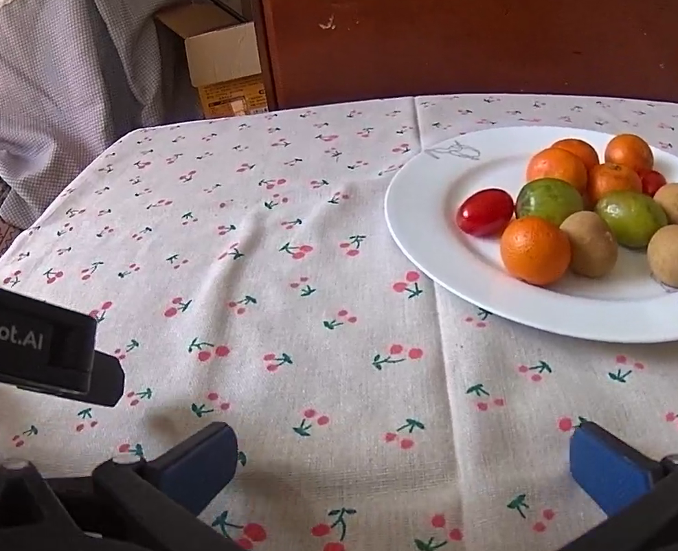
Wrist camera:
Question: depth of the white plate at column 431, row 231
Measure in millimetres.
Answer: 233

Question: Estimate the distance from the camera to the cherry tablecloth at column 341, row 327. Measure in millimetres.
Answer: 207

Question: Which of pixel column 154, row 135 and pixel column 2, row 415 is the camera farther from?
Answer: pixel column 154, row 135

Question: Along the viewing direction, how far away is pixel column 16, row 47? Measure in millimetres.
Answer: 491

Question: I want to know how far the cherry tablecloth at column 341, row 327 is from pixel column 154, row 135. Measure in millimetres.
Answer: 333

